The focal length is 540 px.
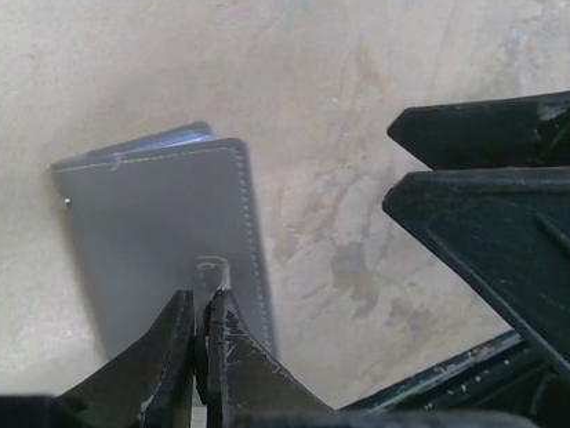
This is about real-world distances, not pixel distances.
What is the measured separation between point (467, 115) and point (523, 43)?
221 millimetres

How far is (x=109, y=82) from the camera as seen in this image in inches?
8.66

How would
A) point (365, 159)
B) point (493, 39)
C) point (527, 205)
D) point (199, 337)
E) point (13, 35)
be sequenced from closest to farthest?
point (199, 337), point (527, 205), point (13, 35), point (365, 159), point (493, 39)

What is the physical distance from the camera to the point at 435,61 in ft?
1.088

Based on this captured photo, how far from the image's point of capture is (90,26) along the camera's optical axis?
0.213m

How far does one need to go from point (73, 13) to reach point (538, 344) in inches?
7.86

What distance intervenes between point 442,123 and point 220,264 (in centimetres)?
9.6

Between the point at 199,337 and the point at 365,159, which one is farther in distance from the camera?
the point at 365,159

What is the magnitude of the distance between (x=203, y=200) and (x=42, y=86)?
3.55 inches

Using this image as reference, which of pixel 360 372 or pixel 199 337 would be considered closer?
pixel 199 337

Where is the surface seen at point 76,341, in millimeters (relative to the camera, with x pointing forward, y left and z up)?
(222, 89, -55)

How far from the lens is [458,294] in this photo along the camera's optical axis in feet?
1.214

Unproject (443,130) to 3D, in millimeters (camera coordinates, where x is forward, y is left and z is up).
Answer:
(203, -58, 31)

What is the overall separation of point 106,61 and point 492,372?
33.4 centimetres

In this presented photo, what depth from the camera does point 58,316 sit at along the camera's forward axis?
21.8 cm

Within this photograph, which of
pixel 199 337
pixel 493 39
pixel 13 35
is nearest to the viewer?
pixel 199 337

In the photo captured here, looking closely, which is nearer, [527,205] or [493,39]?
[527,205]

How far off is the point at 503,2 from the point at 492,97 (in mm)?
62

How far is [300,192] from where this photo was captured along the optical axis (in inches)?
11.19

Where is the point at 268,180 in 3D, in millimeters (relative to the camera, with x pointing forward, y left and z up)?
(272, 9, 17)

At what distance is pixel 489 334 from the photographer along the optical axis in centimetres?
39.6

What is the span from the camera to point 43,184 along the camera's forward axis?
0.209m

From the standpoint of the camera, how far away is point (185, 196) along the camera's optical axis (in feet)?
0.567
